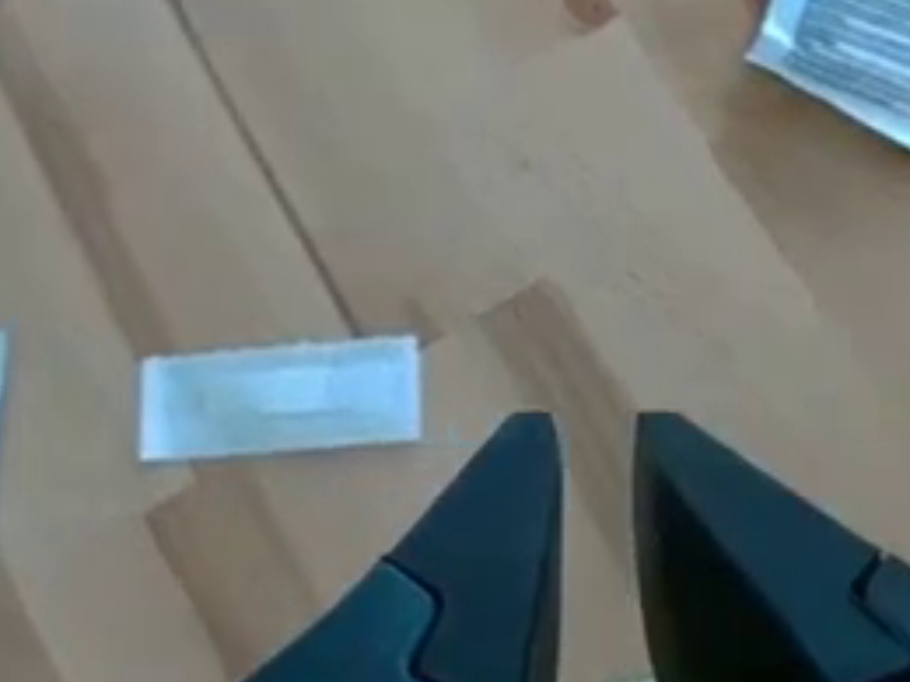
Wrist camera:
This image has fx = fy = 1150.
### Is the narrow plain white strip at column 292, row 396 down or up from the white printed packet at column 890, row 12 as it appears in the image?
Down.

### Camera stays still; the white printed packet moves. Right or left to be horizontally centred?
Left.

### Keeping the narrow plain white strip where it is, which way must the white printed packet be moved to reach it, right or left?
Left.

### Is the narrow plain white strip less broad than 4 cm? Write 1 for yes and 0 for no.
1

